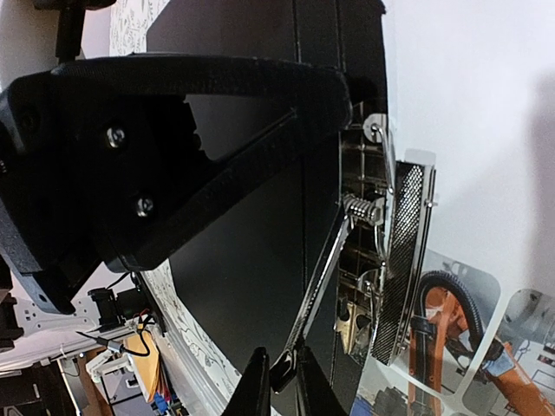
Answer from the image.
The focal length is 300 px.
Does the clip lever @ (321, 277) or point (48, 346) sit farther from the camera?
point (48, 346)

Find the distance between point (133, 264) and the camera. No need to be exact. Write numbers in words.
eight centimetres

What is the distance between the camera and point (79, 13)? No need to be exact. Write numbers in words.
seven centimetres

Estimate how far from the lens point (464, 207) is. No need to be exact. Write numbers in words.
six centimetres

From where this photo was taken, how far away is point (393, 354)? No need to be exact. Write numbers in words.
nine centimetres

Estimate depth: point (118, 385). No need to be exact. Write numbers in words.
two hundred eighty-two centimetres

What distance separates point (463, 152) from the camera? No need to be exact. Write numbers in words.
six centimetres

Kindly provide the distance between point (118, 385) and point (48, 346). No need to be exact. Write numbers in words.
three hundred sixteen centimetres

